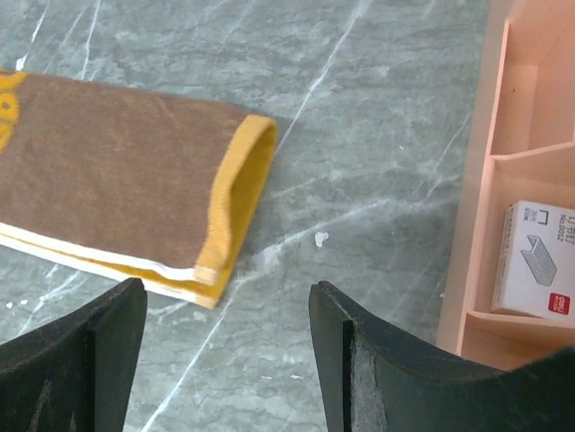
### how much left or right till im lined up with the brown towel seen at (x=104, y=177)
Left by 9.0 centimeters

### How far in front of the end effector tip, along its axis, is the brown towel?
Roughly 14.0 centimeters

